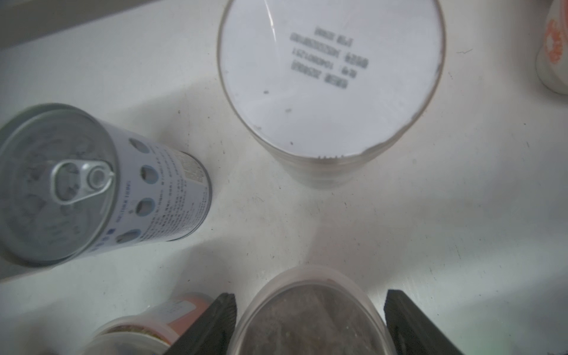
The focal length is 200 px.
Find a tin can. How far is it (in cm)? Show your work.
Pixel: (330, 72)
Endpoints: (225, 93), (433, 93)
Span in the image = 433 - 225 = 208 px
True span ≈ 7.6 cm
Depth = focal length × true span / span in the image = 200 × 7.6 / 208 = 7.3 cm
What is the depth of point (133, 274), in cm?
17.0
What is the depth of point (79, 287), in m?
0.172
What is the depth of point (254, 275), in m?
0.164
